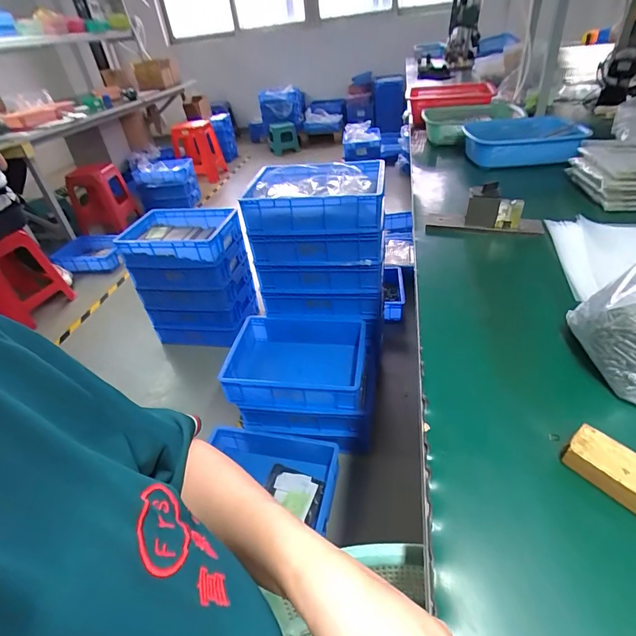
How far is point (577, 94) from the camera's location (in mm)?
1308

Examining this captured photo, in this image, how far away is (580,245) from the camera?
2.313 ft

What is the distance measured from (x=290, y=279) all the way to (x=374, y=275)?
0.867 ft

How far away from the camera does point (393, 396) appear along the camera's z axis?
1.445m

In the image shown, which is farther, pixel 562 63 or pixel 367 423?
pixel 562 63

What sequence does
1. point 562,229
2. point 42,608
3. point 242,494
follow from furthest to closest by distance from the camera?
1. point 562,229
2. point 242,494
3. point 42,608

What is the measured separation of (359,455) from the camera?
1200 mm

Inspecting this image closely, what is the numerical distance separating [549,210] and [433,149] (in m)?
0.427

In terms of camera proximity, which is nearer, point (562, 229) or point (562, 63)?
point (562, 229)

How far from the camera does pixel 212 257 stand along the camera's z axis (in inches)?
55.73

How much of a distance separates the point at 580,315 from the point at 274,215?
0.818m

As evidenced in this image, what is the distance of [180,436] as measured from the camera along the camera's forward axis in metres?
0.322

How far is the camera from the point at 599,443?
1.163ft

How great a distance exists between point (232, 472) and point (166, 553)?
138mm

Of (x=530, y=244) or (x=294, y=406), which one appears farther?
(x=294, y=406)

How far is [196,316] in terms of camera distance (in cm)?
159.5

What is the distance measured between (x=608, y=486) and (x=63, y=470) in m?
0.410

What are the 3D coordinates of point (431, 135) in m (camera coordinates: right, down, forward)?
(0.357, -0.574, 1.208)

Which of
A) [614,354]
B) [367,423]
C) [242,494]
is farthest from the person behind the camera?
[367,423]

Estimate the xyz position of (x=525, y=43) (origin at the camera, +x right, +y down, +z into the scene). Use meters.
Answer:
(0.642, -0.850, 1.191)

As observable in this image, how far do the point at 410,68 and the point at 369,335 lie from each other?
1924mm

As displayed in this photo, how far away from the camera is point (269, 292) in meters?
1.256

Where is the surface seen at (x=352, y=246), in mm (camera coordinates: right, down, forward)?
(99, -206, 1109)
